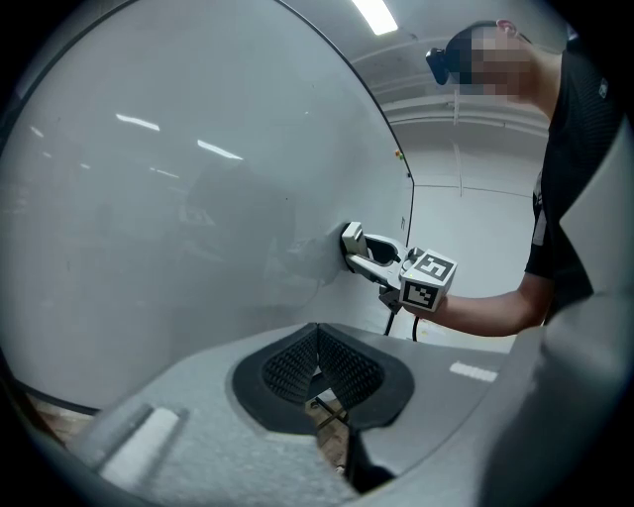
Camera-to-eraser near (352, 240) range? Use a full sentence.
The eraser near (352, 240) sits 286 millimetres from the camera.
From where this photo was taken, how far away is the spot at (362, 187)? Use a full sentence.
The z-distance from the camera to the spot at (362, 187) is 357 millimetres.
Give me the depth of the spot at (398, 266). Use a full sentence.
The camera depth at the spot at (398, 266) is 263 millimetres.
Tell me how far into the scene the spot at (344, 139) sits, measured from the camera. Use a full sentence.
The depth of the spot at (344, 139) is 288 millimetres.
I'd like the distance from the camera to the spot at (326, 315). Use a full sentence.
Relative to the camera, the spot at (326, 315) sits at a depth of 316 millimetres.
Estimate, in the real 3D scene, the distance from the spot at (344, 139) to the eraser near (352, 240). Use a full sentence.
The spot at (344, 139) and the eraser near (352, 240) sit about 232 millimetres from each other.
